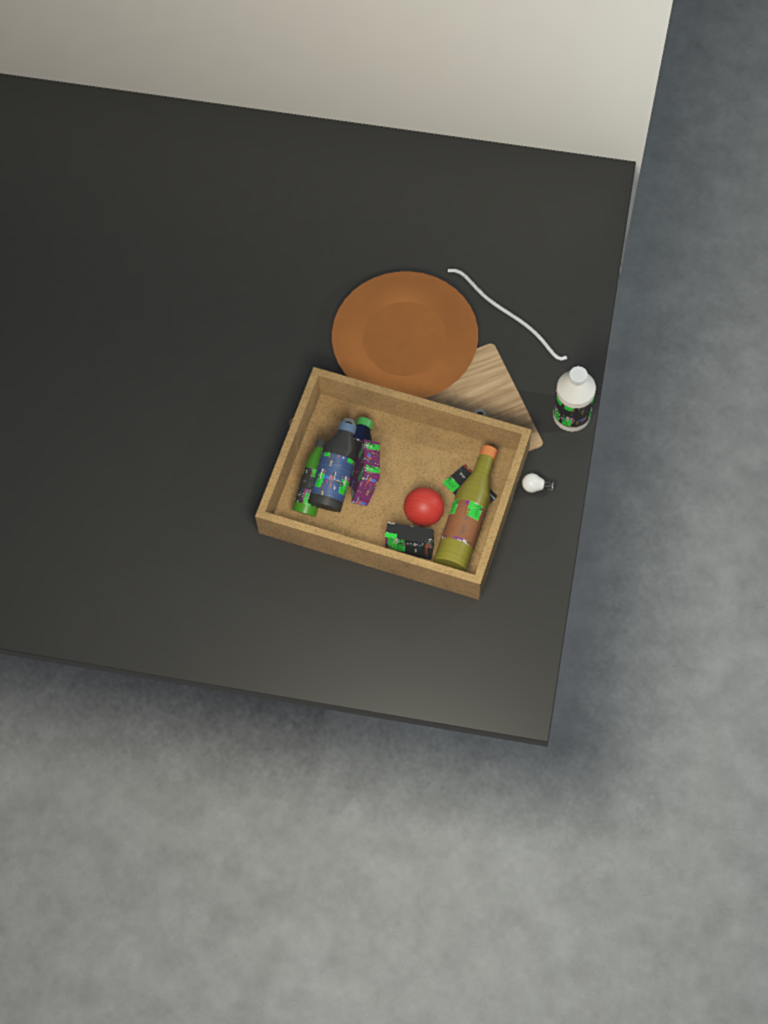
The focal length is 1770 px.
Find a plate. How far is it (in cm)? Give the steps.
Pixel: (405, 333)
Edge pixels: (338, 311), (475, 351)
Size in the image = sqrt((475 - 338)^2 + (351 - 311)^2) = 143 px
Physical size ≈ 26.1 cm
Distance from the camera = focal length * physical size / size in the image = 1770 * 26.1 / 143 = 323.1 cm
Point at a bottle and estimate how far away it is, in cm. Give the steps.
Pixel: (467, 515)
Edge pixels: (454, 501), (486, 512)
Size in the image = sqrt((486 - 454)^2 + (512 - 501)^2) = 34 px
Physical size ≈ 5.8 cm
Distance from the camera = focal length * physical size / size in the image = 1770 * 5.8 / 34 = 301.9 cm
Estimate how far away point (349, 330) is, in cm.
321.6
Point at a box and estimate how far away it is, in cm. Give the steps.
Pixel: (366, 472)
Edge pixels: (366, 440), (366, 505)
Size in the image = 505 - 440 = 65 px
Physical size ≈ 11.1 cm
Distance from the camera = focal length * physical size / size in the image = 1770 * 11.1 / 65 = 302.3 cm
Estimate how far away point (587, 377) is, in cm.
303.6
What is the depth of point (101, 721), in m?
3.742
